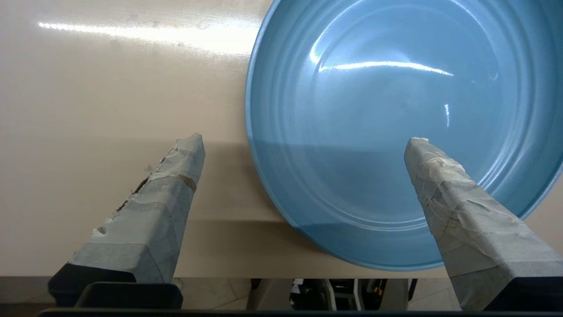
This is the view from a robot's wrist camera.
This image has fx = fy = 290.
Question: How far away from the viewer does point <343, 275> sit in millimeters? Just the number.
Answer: 201

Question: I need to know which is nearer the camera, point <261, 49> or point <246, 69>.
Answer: point <261, 49>

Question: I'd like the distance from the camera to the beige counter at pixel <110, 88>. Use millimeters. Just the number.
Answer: 162

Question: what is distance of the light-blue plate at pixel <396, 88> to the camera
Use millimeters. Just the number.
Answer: 175

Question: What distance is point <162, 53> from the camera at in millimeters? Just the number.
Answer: 161

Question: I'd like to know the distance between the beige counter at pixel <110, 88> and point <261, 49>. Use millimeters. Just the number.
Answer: 91

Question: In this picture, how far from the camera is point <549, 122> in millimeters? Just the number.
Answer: 173

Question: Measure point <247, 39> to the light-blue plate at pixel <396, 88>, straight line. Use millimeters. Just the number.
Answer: 94

